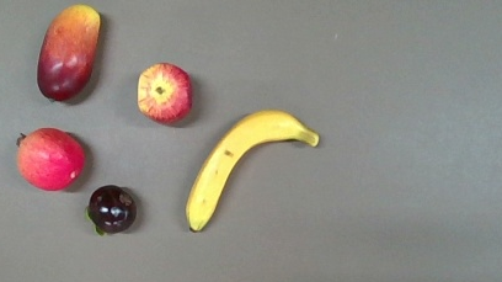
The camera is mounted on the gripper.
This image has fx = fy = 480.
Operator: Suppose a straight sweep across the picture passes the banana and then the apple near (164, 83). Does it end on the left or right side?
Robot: Left
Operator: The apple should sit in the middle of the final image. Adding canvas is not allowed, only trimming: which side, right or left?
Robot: Right
